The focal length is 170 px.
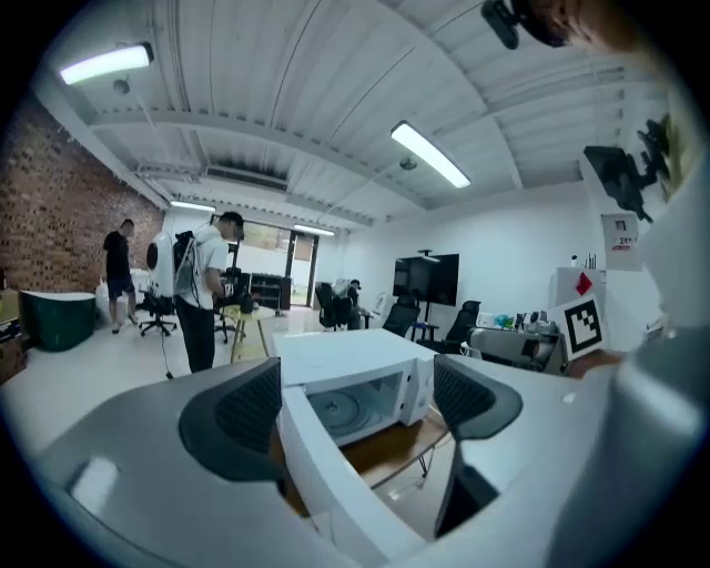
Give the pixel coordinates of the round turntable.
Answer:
(335, 412)

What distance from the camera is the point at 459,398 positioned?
0.194 feet
